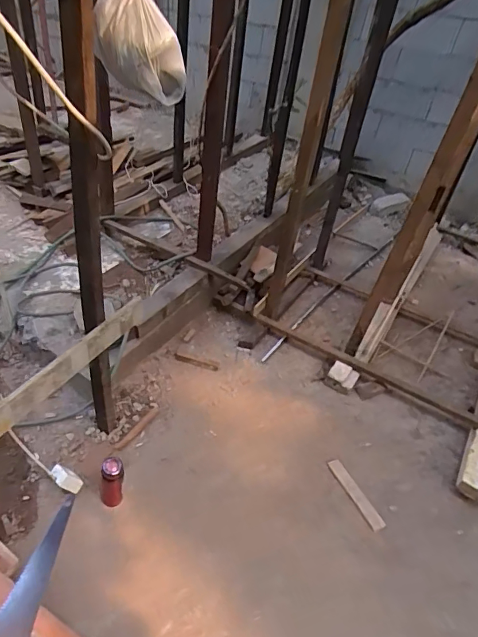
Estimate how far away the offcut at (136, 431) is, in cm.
186.0
